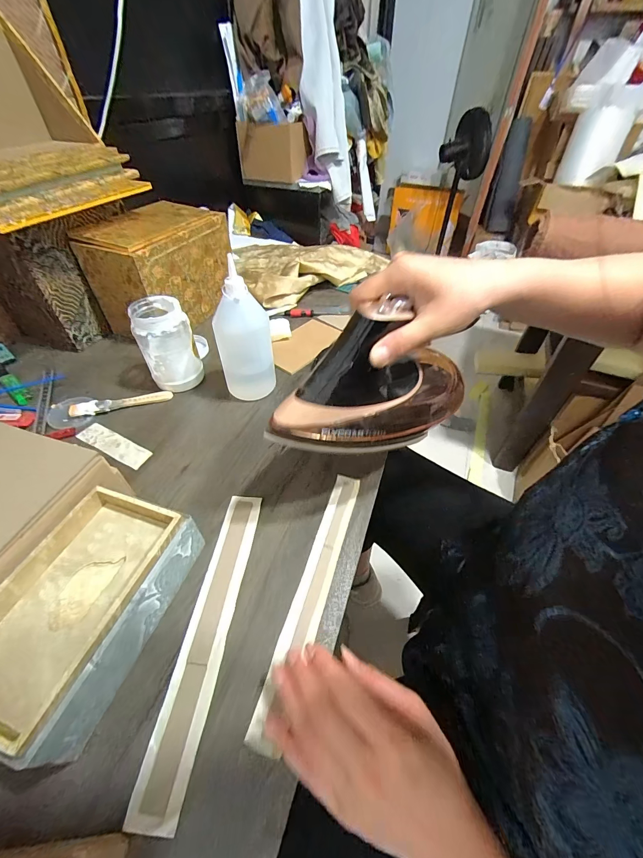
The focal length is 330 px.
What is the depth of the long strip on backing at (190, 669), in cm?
30.9
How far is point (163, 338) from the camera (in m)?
0.469
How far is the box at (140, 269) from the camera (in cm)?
62.7
